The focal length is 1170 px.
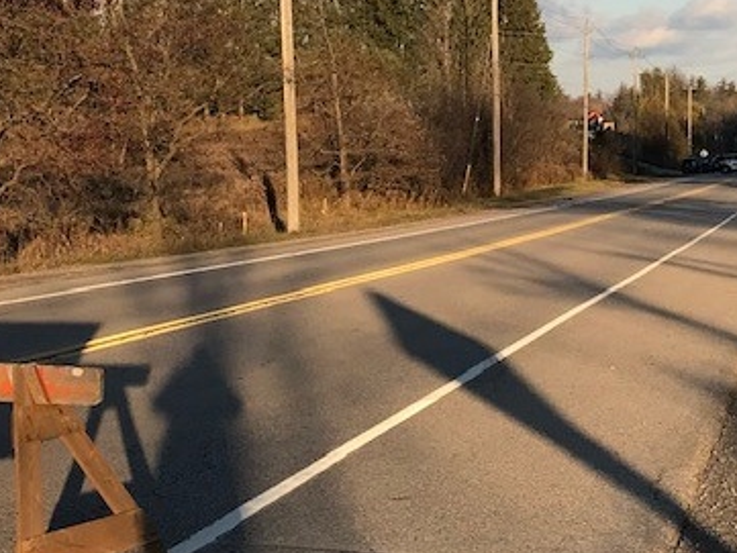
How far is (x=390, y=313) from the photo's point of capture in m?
14.1

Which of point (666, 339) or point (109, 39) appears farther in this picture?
point (109, 39)

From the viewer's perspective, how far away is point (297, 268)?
66.5 feet

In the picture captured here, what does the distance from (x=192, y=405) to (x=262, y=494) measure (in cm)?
250

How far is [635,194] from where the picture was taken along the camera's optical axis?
182 feet

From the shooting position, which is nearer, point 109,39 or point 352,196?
point 109,39

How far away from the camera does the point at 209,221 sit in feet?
111

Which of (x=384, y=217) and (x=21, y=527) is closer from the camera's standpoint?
(x=21, y=527)

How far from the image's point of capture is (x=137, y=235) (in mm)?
29084

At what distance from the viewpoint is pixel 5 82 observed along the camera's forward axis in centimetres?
2166

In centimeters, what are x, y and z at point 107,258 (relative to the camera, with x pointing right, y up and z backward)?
(-531, 37, -2351)

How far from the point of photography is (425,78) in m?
55.7

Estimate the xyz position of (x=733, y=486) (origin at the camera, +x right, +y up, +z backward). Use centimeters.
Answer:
(213, -123, -710)

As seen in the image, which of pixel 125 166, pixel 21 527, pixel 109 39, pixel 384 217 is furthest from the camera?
pixel 384 217

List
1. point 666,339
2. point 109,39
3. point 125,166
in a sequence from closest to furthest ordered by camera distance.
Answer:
1. point 666,339
2. point 109,39
3. point 125,166

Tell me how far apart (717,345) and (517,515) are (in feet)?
22.4

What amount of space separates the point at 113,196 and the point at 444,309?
21997 millimetres

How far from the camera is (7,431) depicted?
7.82 metres

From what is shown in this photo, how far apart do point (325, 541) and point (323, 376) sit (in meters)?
4.39

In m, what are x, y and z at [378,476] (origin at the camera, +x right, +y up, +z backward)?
(0.06, -1.17, -6.93)

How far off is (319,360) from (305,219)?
25.9 metres

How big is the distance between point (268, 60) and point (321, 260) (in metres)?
18.8

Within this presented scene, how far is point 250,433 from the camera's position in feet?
26.1
